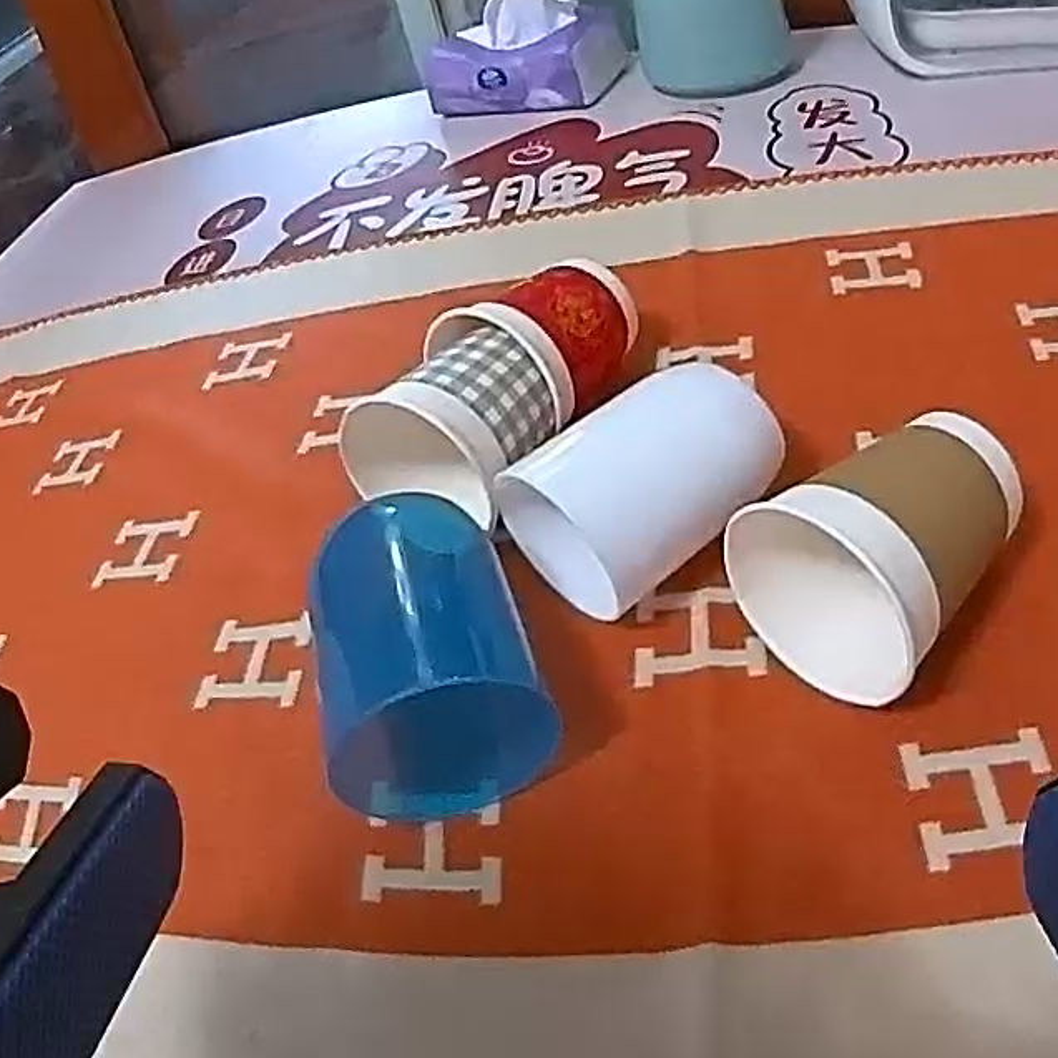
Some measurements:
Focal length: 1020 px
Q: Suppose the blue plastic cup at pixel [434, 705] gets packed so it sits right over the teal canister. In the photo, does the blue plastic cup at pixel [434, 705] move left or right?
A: right
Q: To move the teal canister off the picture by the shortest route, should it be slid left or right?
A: right
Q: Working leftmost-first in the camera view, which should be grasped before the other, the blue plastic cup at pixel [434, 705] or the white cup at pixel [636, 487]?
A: the blue plastic cup
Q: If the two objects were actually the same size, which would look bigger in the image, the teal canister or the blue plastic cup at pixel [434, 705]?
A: the blue plastic cup
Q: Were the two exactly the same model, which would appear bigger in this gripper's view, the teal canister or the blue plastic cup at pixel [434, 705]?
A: the blue plastic cup
